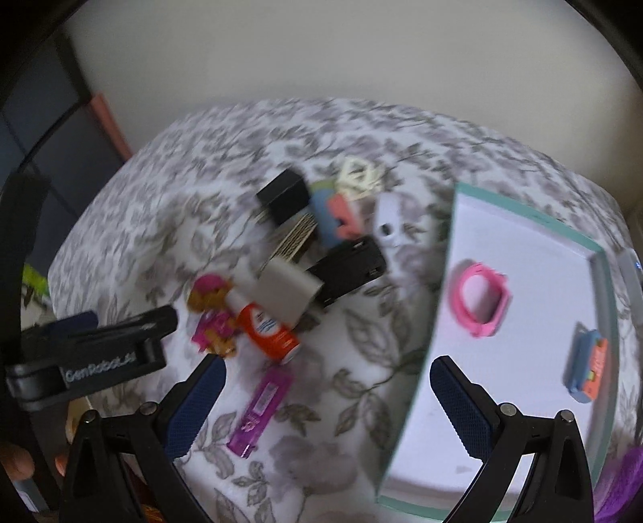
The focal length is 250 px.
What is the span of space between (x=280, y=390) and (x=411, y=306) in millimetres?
123

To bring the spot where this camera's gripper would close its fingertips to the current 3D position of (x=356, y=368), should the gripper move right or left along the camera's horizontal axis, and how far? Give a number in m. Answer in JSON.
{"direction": "right", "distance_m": 0.022}

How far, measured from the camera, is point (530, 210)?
0.193 m

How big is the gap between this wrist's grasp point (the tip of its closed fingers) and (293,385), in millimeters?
70

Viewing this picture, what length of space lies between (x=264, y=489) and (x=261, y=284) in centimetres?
16.5

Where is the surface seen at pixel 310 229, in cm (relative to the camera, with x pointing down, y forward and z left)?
(-5.2, 23.1, 1.5)

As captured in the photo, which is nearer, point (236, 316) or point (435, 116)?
point (236, 316)

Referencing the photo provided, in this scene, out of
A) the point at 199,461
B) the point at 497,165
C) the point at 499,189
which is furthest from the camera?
the point at 497,165

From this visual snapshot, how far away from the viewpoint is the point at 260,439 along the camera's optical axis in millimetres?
160

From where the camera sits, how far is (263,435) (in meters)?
0.162

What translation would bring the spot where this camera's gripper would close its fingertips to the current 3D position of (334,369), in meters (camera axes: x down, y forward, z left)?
(0.029, 0.052, -0.005)

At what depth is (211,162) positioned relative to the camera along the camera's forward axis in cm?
35.9

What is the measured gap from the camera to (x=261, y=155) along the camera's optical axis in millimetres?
337

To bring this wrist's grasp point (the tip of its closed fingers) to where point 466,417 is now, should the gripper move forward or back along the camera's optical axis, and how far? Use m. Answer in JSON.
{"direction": "back", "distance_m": 0.060}

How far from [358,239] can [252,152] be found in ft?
0.917

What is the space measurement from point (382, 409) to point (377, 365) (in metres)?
0.035

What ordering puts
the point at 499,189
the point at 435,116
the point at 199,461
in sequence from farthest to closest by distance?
1. the point at 435,116
2. the point at 499,189
3. the point at 199,461

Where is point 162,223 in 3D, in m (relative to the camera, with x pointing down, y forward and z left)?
(-0.089, 0.300, 0.241)

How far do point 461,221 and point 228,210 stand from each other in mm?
271

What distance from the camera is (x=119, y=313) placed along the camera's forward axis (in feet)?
0.775

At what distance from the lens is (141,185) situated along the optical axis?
0.387 metres

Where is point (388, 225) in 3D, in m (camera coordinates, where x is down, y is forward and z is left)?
(-0.046, 0.191, -0.050)

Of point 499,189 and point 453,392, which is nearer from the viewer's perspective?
point 453,392

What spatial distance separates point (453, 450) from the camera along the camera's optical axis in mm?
134

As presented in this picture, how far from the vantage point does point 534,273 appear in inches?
7.29

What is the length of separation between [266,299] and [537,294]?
0.820 ft

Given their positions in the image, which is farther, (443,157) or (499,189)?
(443,157)
